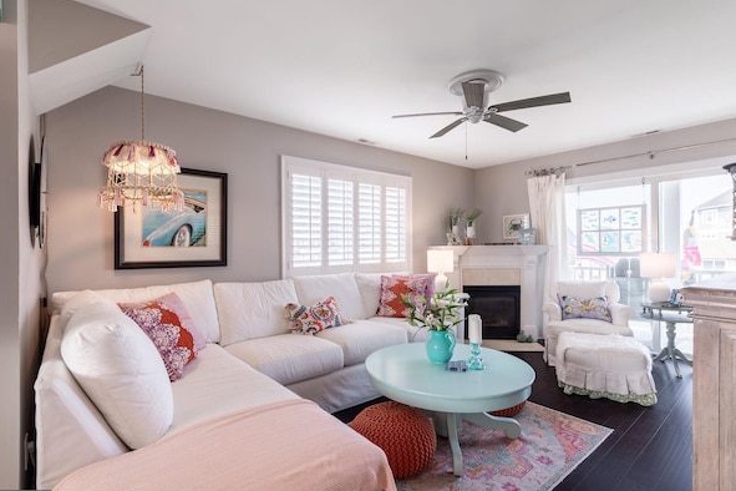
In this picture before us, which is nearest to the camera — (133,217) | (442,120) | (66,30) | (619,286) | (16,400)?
(16,400)

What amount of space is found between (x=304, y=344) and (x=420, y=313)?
3.26 feet

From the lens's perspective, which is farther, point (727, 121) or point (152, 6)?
point (727, 121)

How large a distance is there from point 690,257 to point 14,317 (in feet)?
18.4

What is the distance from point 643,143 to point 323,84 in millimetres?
3816

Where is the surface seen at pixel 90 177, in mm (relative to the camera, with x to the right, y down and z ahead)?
(-2073, -505, 2654)

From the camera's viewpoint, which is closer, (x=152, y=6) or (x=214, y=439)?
(x=214, y=439)

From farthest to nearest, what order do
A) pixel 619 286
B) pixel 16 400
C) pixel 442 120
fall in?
1. pixel 619 286
2. pixel 442 120
3. pixel 16 400

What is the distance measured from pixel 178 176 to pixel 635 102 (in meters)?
4.02

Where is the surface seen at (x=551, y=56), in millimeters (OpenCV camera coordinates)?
(1205, -1240, 2394)

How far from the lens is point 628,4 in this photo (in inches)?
74.5

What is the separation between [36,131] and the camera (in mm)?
2164

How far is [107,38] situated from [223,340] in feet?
6.99

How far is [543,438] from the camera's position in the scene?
2.40 meters

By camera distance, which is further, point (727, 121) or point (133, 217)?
point (727, 121)

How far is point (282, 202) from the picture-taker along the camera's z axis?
3669 mm

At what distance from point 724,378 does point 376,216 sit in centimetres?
374

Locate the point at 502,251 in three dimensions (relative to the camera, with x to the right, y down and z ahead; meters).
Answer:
(1.85, 0.08, 4.93)

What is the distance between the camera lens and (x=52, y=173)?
99.2 inches

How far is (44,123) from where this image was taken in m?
2.48

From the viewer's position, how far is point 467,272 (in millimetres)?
5050

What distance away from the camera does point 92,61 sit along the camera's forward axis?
2.04m

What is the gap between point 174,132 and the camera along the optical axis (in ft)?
10.0
